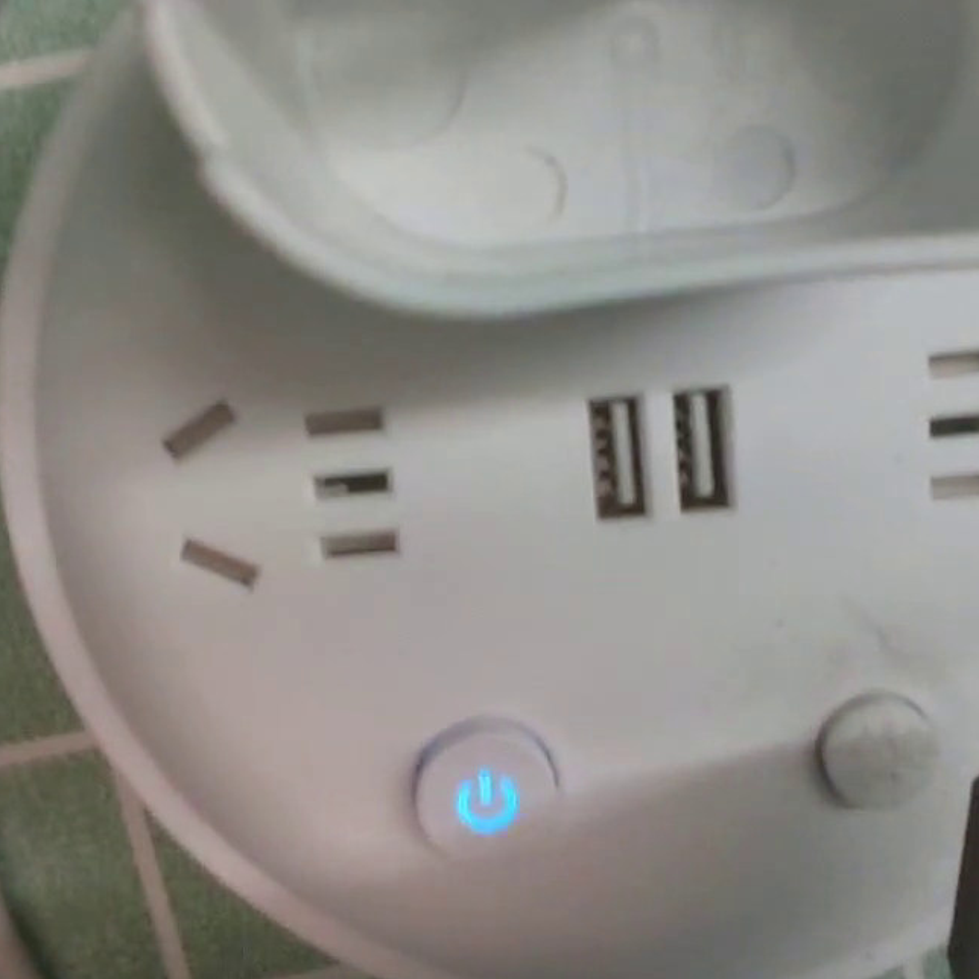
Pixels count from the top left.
Question: Set the gripper width for the button at (487, 777): how wide is it (mm)? Leave out the unit.
Answer: 15

Question: What's the distance from my viewpoint to the button at (487, 777) (mm)? Leave out the unit.
Answer: 144

